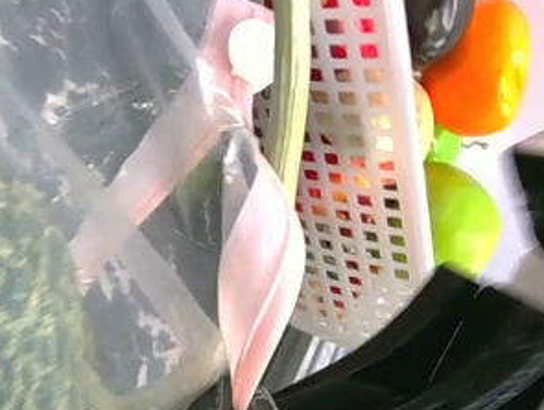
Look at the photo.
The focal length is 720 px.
Pixel (371, 325) and pixel (364, 67): which is further from the camera? -> pixel (371, 325)
Distance of pixel (399, 39) from camera < 0.1 metres? Return a boolean. -> false
how far away is pixel (454, 218) from the camera in this shot
[meters] Leave out the unit. -> 0.431
